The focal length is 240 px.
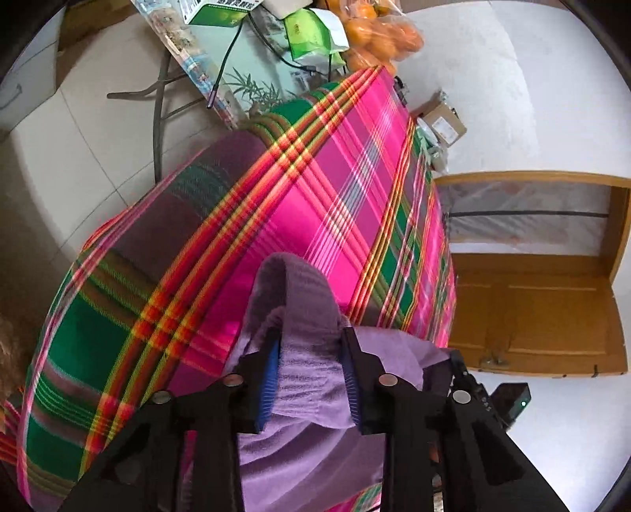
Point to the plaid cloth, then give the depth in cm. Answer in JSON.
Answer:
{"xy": [244, 220], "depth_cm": 13.3}

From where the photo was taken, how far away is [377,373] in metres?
0.088

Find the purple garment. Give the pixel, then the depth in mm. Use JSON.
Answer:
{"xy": [312, 394], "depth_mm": 130}

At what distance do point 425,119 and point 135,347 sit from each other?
4.054 feet

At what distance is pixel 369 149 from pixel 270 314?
21.5 cm

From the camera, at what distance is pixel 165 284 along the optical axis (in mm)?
100

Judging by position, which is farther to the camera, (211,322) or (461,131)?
(461,131)

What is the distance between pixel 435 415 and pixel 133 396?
0.131 m

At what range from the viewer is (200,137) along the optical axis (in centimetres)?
73.4

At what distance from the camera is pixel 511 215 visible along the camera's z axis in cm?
131.2

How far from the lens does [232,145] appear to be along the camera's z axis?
0.125 meters

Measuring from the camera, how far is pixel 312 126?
170 mm

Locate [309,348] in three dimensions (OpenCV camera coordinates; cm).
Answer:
(-0.2, 4.0, 12.1)

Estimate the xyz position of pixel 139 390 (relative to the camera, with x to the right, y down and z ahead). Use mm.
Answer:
(-86, 59, 86)

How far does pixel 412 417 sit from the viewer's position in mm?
61

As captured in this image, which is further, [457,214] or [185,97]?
[457,214]

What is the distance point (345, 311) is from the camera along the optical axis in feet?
0.696

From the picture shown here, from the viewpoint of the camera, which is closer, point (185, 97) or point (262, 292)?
point (262, 292)

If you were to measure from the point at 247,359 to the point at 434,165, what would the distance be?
1.208 m
